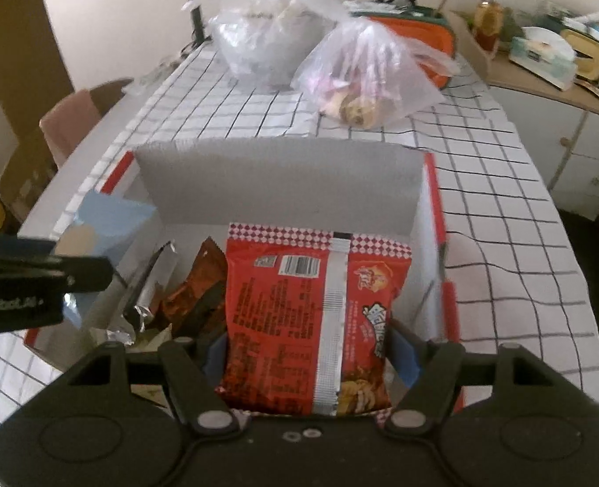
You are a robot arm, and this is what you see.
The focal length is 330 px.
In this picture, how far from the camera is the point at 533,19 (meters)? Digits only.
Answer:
0.534
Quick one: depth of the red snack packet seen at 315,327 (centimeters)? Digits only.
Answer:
11.8
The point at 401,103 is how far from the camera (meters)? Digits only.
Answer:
0.389
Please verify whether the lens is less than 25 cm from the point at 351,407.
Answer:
Yes
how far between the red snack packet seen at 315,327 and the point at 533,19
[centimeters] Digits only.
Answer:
95.3
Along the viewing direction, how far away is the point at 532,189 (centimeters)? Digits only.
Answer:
34.2
